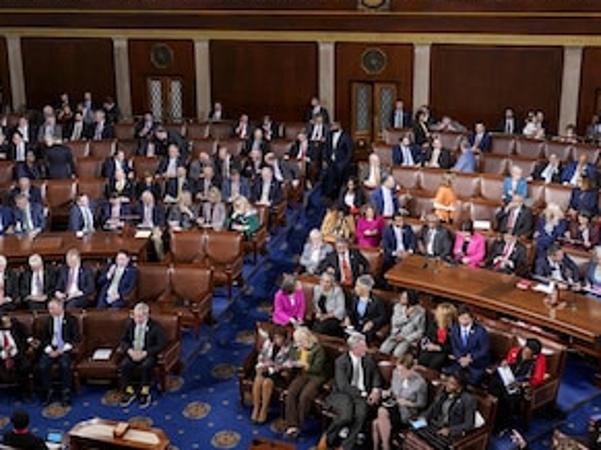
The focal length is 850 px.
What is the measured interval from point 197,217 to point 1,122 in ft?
20.9

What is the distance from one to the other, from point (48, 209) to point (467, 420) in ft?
25.2

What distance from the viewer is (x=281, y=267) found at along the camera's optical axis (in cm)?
1237

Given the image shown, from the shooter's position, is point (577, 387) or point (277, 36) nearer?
point (577, 387)

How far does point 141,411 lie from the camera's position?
8812mm

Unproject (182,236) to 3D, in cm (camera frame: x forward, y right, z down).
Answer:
(1138, -157, 14)

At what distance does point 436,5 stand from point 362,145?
3.40 m

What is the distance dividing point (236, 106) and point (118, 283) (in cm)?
958

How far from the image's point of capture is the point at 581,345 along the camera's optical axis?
29.8ft

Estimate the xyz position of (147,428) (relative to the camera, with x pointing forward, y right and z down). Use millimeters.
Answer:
(7216, -1276, 1692)

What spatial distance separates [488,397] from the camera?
776 centimetres

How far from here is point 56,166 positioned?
14.5 meters

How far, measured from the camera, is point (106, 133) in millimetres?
17468

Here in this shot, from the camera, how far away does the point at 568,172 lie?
44.0 ft

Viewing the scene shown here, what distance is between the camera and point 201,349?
10.1m

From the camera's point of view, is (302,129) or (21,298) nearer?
(21,298)

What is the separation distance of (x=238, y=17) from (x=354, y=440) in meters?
12.1

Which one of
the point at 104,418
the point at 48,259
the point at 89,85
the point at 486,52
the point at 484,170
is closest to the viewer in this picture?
the point at 104,418

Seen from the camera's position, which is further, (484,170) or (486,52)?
(486,52)

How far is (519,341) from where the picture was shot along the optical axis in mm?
8301

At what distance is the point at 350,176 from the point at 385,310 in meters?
6.45

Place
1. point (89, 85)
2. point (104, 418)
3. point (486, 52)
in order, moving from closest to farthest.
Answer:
point (104, 418)
point (486, 52)
point (89, 85)

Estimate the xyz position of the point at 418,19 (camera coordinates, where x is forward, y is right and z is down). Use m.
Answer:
(16.75, 2.33, -4.08)
